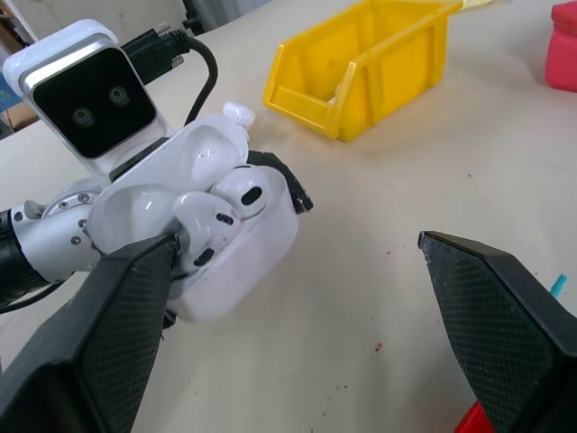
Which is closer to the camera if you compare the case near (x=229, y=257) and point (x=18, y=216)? the case near (x=229, y=257)
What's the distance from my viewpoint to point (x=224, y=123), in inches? about 4.6 in
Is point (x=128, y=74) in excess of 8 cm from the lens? yes
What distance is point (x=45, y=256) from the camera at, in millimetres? about 223 mm
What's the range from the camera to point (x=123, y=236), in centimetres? about 11.6 cm
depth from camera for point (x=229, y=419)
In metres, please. about 0.196 m
